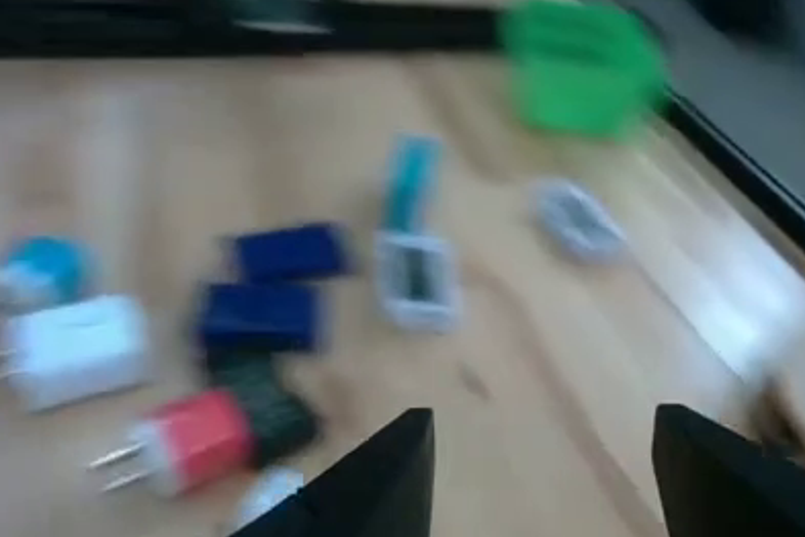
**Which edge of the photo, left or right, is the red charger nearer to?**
left

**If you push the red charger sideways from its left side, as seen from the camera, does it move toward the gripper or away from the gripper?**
toward the gripper

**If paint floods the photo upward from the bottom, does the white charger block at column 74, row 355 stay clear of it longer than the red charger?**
yes

